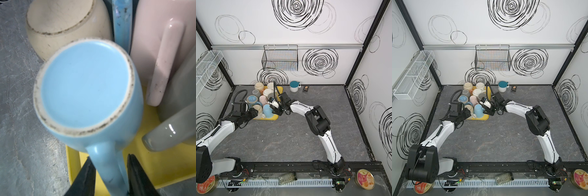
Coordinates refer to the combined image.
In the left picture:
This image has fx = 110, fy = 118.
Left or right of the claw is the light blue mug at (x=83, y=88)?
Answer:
left
